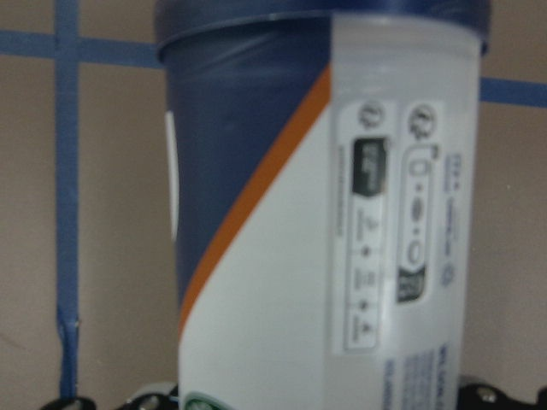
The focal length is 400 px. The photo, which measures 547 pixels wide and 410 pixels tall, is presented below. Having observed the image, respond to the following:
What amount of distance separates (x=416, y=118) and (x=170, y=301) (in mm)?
138

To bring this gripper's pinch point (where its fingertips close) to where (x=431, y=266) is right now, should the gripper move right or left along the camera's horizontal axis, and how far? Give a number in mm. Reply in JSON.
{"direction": "right", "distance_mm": 20}

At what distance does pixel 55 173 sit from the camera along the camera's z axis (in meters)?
0.167

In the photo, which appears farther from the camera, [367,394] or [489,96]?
[489,96]

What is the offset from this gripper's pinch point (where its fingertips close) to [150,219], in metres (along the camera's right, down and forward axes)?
(-0.065, -0.052, 0.010)

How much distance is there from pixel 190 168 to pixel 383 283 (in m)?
0.044

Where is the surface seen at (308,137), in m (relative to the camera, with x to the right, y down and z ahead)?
(0.006, -0.012, 0.070)

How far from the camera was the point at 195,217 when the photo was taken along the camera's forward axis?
0.265ft

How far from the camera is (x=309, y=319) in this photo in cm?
7.6

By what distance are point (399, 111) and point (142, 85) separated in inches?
4.82

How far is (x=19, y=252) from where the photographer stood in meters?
0.173

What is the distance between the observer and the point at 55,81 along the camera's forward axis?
0.530 feet

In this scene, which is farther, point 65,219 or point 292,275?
point 65,219

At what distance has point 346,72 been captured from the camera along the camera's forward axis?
68mm

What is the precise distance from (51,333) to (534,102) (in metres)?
0.231

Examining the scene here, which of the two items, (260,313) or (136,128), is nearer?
(260,313)

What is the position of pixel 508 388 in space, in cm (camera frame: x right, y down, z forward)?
(10.8, 8.4, 18.2)

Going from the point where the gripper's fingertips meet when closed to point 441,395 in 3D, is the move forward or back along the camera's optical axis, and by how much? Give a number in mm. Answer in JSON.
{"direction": "back", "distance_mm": 67}

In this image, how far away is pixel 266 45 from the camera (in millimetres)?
69

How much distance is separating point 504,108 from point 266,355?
145 millimetres

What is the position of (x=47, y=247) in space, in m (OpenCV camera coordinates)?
(-0.099, 0.018, 0.172)

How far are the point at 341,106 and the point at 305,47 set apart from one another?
1.2cm

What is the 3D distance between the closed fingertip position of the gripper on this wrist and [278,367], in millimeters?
86

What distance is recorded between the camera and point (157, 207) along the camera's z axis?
16.9 centimetres

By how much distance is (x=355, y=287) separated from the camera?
2.96 inches
